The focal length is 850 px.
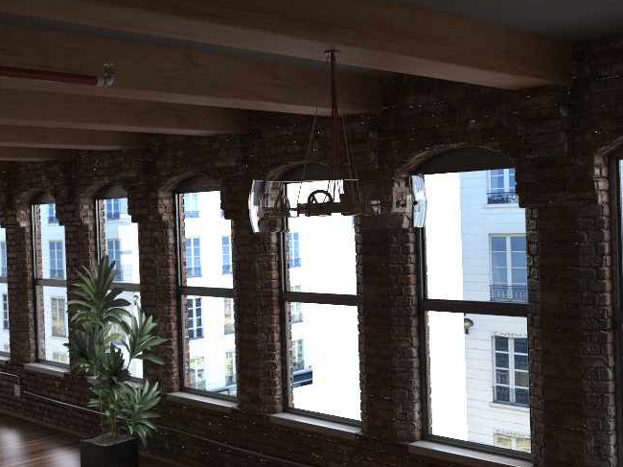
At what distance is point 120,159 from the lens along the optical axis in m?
8.38

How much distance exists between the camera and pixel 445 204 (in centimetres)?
627

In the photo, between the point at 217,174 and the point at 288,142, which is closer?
the point at 288,142

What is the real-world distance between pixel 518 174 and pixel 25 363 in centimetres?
713

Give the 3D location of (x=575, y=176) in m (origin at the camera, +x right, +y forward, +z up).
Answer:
(1.61, 5.33, 0.35)

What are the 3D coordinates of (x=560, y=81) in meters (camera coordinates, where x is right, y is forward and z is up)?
(1.48, 5.21, 0.91)

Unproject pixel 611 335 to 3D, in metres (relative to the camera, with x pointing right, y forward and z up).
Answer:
(1.85, 5.40, -0.63)

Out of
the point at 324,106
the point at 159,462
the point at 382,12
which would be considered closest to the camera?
the point at 382,12

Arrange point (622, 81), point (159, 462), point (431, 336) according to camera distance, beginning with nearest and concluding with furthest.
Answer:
1. point (622, 81)
2. point (431, 336)
3. point (159, 462)

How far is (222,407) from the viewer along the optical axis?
7750 millimetres

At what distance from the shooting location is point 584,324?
5.39 meters

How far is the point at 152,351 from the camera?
8.47m

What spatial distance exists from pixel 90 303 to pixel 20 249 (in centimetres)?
316

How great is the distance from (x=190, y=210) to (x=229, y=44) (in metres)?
4.78

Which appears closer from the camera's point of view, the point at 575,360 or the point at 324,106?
the point at 575,360

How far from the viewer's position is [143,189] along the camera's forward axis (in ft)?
27.3

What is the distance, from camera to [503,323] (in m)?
5.95

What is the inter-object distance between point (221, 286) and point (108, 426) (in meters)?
2.35

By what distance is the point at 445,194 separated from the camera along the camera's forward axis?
6.27 meters

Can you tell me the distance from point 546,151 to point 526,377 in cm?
156

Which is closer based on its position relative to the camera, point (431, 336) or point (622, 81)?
point (622, 81)

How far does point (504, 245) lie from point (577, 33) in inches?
61.2

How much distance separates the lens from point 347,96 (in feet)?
19.8
